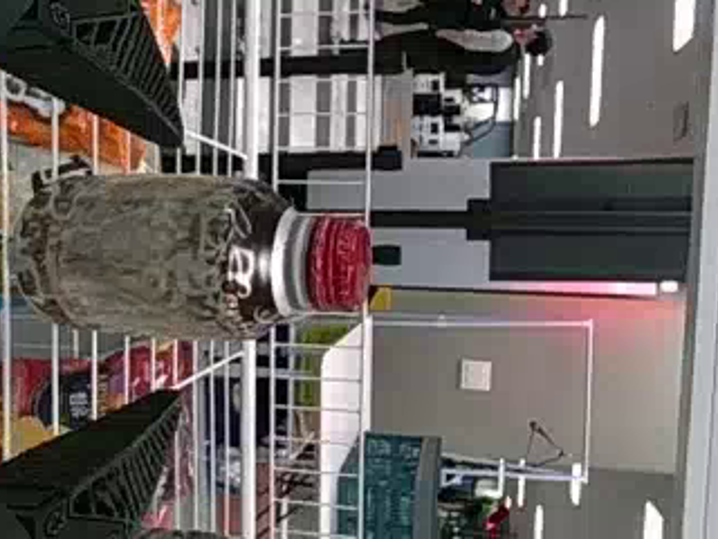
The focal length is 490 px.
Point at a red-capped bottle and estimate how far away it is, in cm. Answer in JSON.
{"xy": [178, 257], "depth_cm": 15.9}
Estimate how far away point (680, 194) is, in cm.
124.6
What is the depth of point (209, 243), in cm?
15.8
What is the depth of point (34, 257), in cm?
17.0
